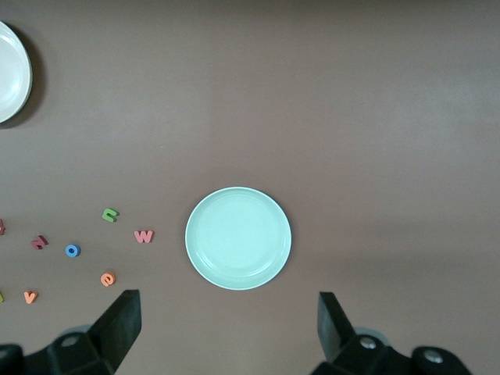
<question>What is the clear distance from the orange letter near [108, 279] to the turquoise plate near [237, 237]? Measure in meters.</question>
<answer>0.17</answer>
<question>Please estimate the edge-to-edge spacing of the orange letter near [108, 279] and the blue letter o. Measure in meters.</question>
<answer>0.06</answer>
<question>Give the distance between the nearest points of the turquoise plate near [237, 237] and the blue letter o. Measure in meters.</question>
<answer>0.22</answer>
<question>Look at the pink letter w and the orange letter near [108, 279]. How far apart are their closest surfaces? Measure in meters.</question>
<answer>0.09</answer>
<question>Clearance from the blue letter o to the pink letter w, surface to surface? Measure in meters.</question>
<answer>0.12</answer>
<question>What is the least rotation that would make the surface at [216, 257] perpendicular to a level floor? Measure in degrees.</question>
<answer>87</answer>
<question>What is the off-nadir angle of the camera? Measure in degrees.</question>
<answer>7</answer>
